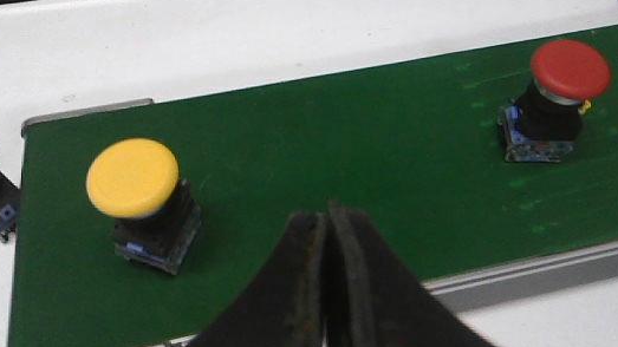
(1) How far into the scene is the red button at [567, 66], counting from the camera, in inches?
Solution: I'd estimate 11.4 in.
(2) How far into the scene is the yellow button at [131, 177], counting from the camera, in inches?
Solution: I'd estimate 10.3 in.
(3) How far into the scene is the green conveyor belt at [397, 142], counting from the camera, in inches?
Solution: I'd estimate 13.7 in.
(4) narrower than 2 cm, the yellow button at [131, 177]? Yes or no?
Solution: no
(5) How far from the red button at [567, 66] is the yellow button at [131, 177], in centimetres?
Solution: Straight line: 21.6 cm.
